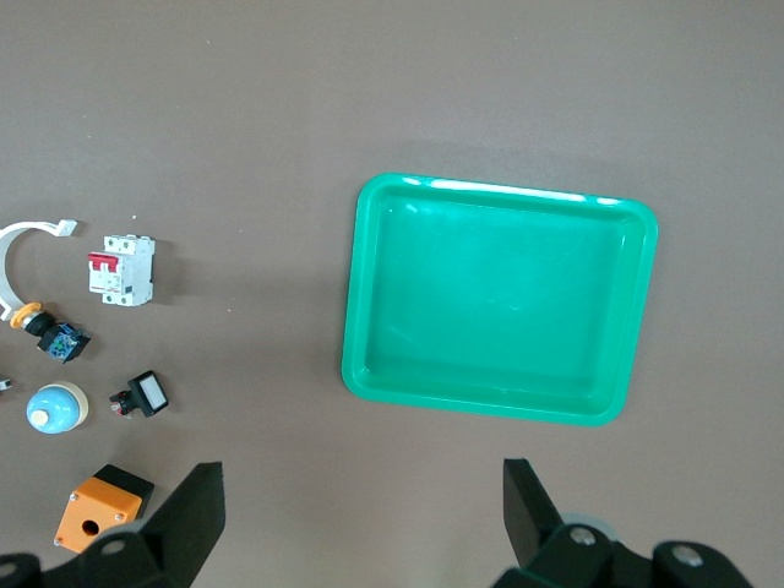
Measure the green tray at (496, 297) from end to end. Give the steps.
True size ≈ 33.0 cm
Opposite edges: (349, 283), (640, 316)
Size in pixels = √((640 - 349)² + (316 - 283)²) = 293 px
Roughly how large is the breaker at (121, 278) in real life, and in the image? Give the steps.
True size ≈ 7.8 cm
Opposite edges: (121, 237), (121, 305)
Size in pixels = 305 - 237 = 68 px
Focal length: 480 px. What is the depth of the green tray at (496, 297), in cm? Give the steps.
Depth = focal length · true size / size in pixels = 480 · 33.0 / 293 = 54.1 cm
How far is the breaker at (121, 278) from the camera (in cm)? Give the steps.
Depth = focal length · true size / size in pixels = 480 · 7.8 / 68 = 55.1 cm
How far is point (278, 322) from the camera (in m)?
0.578
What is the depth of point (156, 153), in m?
0.552
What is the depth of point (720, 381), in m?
0.562
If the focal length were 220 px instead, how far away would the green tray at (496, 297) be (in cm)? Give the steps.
Depth = focal length · true size / size in pixels = 220 · 33.0 / 293 = 24.8 cm
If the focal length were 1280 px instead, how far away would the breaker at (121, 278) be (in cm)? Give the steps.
Depth = focal length · true size / size in pixels = 1280 · 7.8 / 68 = 146.8 cm
